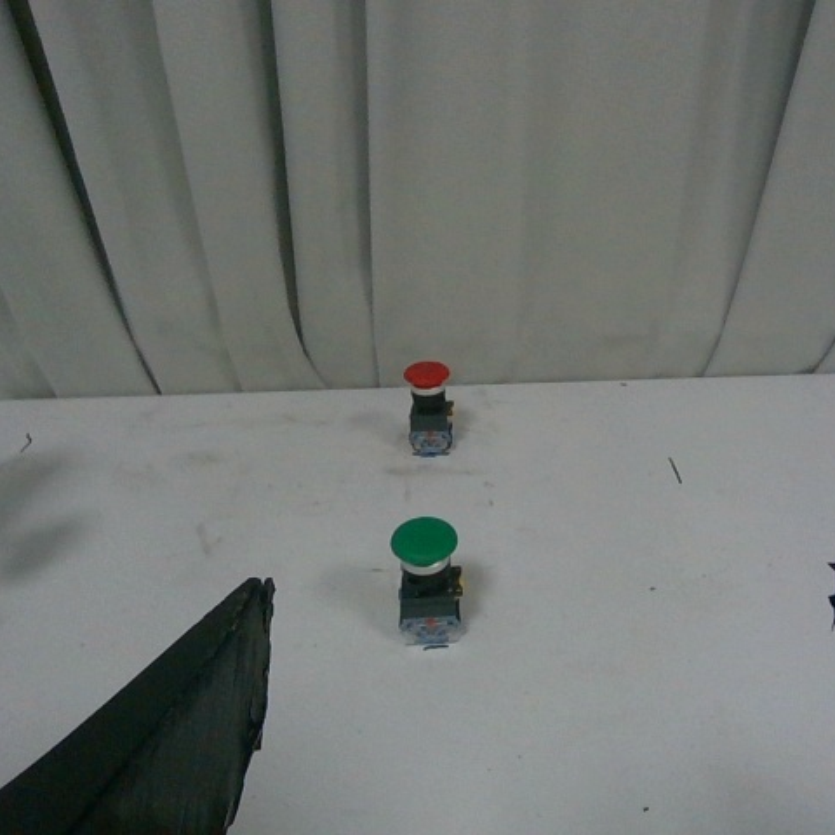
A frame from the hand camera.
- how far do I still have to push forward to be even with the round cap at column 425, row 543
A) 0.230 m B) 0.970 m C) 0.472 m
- A)
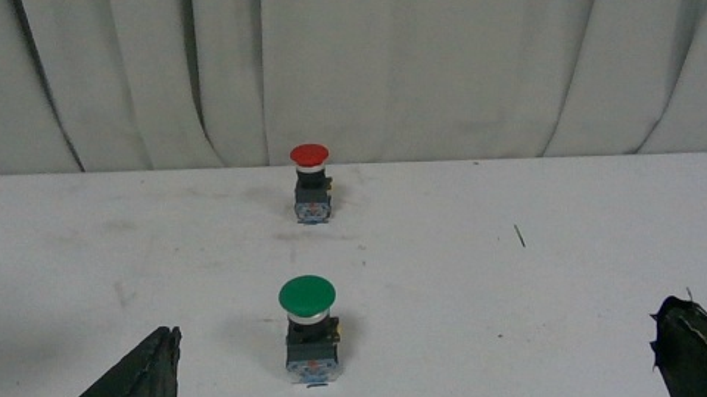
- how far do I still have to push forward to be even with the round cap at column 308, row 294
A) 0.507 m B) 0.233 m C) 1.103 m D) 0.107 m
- B)
